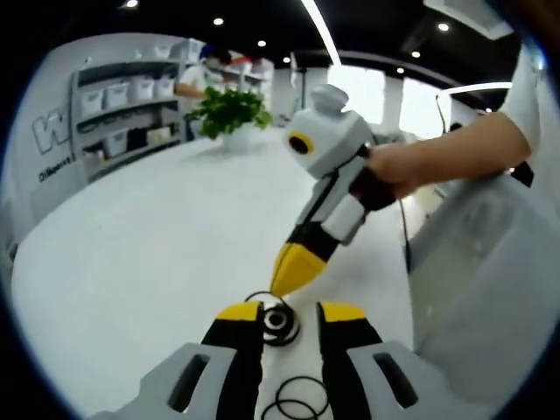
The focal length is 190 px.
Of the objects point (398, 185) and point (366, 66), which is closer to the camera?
point (398, 185)

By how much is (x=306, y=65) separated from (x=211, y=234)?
566.7cm

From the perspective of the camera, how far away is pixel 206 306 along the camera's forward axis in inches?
6.68

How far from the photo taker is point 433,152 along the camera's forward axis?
0.146 meters

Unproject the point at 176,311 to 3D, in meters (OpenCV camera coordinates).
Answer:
(-0.119, 0.105, 0.157)

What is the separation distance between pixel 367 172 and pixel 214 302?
7.82 inches

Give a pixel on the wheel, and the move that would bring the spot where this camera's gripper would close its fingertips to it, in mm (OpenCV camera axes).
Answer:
(276, 321), offset (-12, 36, 29)

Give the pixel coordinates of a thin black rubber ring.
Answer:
(260,299)

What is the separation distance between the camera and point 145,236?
0.256 m

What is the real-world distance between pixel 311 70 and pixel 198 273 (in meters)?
5.652

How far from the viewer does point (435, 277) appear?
18.3 cm

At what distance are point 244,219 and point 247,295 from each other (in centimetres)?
15.4

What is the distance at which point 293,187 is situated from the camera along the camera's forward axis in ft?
1.432

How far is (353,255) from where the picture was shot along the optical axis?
247 millimetres

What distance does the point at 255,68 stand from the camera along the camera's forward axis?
3113mm

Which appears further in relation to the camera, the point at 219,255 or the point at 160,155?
the point at 160,155

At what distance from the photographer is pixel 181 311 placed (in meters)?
0.159

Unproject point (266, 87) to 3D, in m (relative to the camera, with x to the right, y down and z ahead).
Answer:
(-0.462, -3.021, 3.682)

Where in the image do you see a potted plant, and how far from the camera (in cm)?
(229,113), 63.3 cm

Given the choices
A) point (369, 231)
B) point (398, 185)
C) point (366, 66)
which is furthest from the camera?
point (366, 66)
